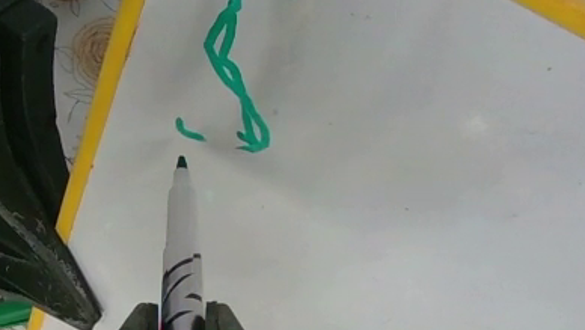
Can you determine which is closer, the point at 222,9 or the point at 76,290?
the point at 222,9

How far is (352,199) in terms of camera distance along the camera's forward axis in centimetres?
21.8

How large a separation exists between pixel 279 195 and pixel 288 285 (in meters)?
0.036

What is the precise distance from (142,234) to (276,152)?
0.059 m

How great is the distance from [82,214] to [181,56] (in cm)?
7.8

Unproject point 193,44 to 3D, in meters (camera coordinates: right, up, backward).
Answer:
(-0.027, 0.033, -0.180)

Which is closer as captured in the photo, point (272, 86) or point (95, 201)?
point (272, 86)

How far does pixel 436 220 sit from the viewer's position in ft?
0.735

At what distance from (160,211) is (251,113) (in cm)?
5.1

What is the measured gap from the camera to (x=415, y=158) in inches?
8.34

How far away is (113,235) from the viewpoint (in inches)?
8.95

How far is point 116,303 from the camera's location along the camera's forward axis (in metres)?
0.246

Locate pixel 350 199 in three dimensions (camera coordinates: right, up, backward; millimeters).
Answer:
(18, -12, -218)

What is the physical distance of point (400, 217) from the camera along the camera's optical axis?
8.75 inches

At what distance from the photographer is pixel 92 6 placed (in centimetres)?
35.1

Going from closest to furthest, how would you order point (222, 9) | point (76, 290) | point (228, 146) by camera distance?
1. point (222, 9)
2. point (228, 146)
3. point (76, 290)

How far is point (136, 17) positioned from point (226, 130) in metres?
0.044

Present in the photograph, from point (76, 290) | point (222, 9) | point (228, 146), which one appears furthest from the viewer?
point (76, 290)

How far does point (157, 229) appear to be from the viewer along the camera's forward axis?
0.224 m

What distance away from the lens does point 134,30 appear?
0.564 ft

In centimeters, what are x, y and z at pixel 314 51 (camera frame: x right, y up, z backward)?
(0.5, 3.0, -18.2)

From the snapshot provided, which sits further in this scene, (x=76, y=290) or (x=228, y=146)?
(x=76, y=290)

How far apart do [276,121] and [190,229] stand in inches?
2.08
